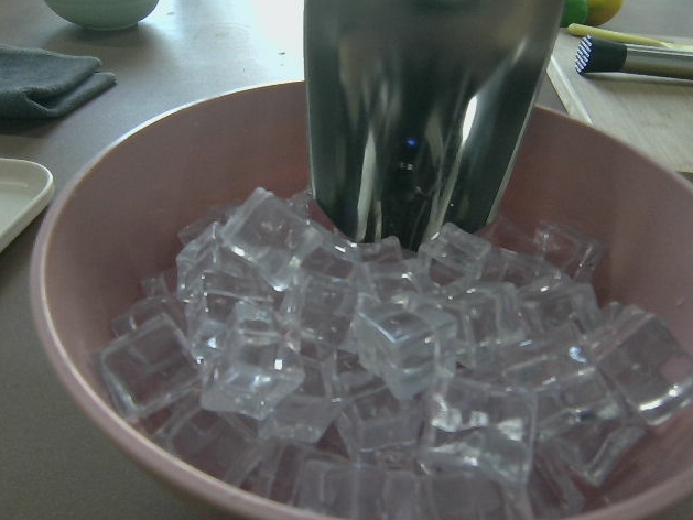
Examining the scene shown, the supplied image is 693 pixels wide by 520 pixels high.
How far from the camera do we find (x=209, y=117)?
21.5 cm

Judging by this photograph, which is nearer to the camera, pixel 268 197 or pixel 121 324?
pixel 121 324

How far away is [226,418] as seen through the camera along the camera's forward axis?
131 mm

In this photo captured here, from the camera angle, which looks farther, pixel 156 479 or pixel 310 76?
pixel 310 76

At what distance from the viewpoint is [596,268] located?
0.20 m

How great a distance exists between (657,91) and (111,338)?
19.05 inches

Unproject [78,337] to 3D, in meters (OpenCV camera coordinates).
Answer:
(-0.072, 0.021, 0.138)

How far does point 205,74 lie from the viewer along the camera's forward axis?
0.48 meters

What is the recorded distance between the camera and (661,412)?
123 mm

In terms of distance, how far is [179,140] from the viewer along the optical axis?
207mm

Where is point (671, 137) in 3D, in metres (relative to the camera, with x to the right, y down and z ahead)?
(0.243, -0.092, 0.382)

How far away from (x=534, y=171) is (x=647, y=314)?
3.24 inches

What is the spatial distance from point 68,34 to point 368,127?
50.4 cm

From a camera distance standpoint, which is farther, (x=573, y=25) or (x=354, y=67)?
(x=573, y=25)

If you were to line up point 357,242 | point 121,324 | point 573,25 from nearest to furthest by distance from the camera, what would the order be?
1. point 121,324
2. point 357,242
3. point 573,25

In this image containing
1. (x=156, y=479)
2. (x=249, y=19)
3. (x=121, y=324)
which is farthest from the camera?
(x=249, y=19)

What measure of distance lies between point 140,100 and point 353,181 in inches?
11.89

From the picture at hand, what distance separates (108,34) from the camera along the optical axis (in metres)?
0.55

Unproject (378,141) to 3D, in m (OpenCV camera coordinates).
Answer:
(0.012, -0.044, 0.190)

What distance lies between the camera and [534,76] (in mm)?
187

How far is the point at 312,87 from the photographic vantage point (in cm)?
19.8

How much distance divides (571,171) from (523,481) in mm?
130

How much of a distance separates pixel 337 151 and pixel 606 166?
100 mm
